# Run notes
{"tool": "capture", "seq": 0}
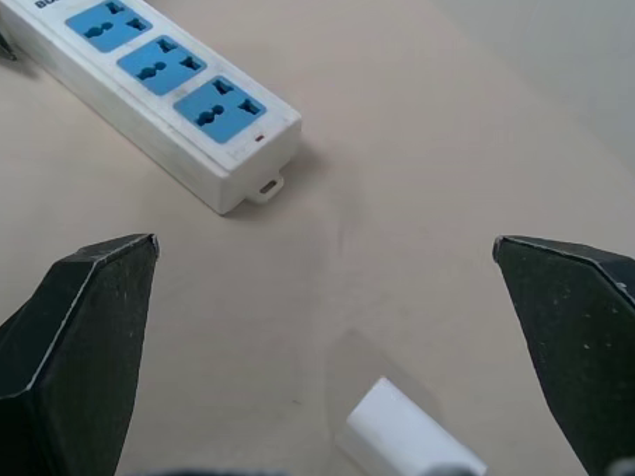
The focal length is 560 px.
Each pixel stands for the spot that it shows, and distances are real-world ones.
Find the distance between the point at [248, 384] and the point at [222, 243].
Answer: approx 6.5 cm
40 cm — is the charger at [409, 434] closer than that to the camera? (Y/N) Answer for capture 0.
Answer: Y
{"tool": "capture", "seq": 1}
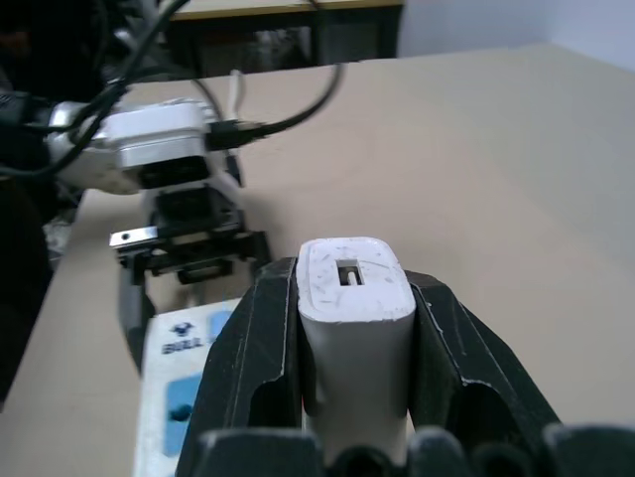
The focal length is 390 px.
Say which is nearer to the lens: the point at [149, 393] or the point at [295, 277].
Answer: The point at [295, 277] is nearer.
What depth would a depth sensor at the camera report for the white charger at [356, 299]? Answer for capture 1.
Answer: Maybe 7.2 cm.
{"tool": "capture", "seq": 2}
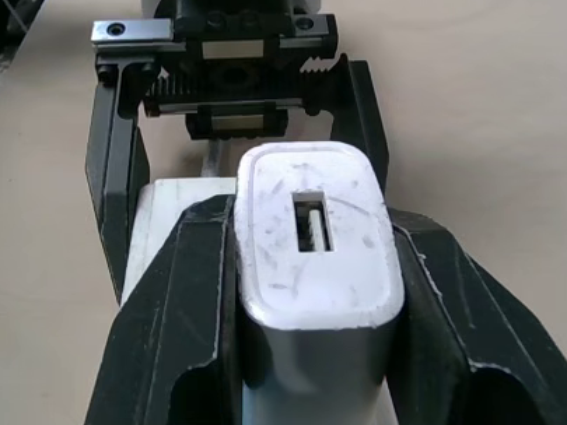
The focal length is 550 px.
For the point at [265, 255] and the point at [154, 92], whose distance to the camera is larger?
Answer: The point at [154, 92] is further away.
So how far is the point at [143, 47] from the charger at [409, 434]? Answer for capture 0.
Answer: I'd say 21.1 cm.
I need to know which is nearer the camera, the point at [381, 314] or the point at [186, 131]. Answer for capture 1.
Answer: The point at [381, 314].
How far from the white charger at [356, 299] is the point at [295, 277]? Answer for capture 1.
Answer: I get 1.5 cm.
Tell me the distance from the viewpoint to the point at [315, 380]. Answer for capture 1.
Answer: About 7.3 cm from the camera.
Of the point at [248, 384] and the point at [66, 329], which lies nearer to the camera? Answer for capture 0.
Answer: The point at [66, 329], I think.
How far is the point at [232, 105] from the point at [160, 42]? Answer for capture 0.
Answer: approx 5.5 cm
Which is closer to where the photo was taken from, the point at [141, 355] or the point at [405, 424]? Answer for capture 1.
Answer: The point at [405, 424] is in front.
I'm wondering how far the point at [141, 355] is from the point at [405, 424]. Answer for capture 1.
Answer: roughly 15.8 cm
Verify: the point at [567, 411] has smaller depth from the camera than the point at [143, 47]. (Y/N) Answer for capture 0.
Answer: Y
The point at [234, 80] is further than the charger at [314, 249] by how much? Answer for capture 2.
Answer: 9.9 cm behind.
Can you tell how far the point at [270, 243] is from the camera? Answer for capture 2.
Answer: It's roughly 7.7 cm from the lens.
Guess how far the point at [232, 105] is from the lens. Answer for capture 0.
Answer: About 25.3 cm.
